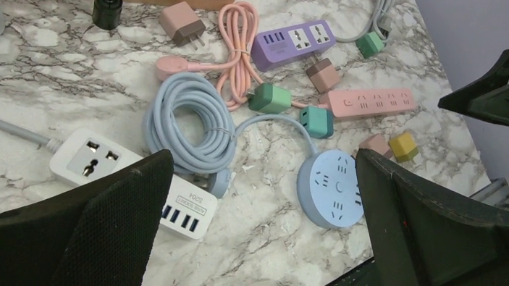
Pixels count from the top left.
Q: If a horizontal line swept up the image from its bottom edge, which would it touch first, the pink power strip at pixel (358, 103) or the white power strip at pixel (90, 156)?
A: the white power strip
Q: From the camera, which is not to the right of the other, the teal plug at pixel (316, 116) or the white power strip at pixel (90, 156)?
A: the white power strip
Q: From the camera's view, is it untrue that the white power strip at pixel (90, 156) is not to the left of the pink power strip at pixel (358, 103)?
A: yes
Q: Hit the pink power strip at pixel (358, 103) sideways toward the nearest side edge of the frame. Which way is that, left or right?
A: right
